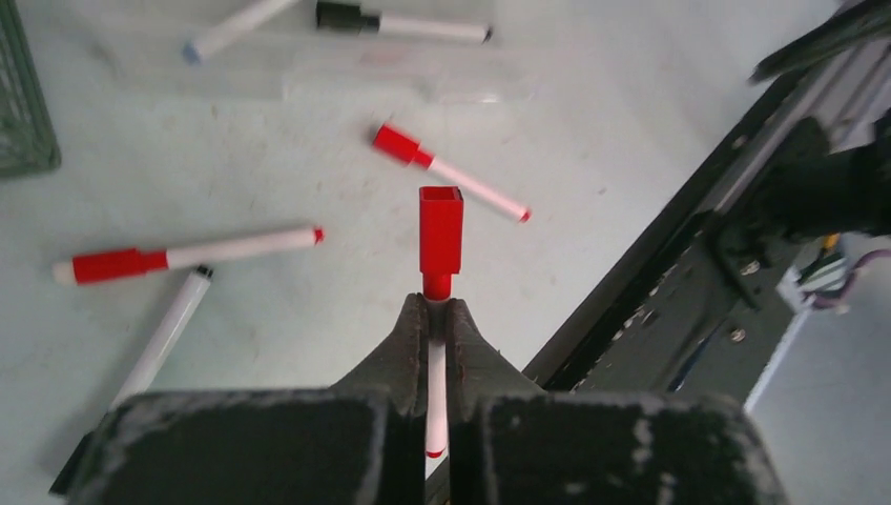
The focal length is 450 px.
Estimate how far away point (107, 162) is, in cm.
20.7
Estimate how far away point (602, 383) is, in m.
0.295
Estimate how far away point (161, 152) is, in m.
0.216
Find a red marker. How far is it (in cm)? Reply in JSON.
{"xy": [394, 142], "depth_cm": 25.2}
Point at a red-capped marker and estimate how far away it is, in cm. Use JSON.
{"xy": [440, 199], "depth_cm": 12.4}
